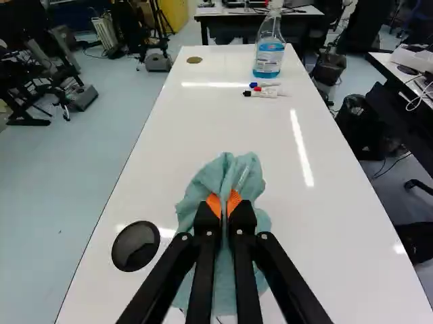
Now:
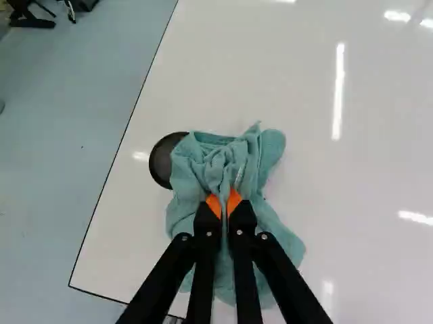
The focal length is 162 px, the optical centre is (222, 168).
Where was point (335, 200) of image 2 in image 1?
hidden
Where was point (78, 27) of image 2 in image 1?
[72, 124]
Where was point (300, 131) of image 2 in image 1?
hidden
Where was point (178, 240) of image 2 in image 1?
on the gripper
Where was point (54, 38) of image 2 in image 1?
[49, 134]
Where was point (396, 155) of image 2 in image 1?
[293, 216]
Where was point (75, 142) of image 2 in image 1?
[55, 226]
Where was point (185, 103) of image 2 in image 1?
[144, 198]
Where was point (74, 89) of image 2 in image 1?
[61, 176]
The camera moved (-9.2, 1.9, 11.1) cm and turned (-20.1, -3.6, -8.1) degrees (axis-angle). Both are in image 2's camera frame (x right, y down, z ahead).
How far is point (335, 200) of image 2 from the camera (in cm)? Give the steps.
Match in image 1: hidden, so can't triangulate
Depth by eye ≈ 21.2 cm
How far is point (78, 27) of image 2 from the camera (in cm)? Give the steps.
Match in image 1: (72, 124)
Lens distortion: too large to triangulate
Depth by eye ≈ 142.3 cm
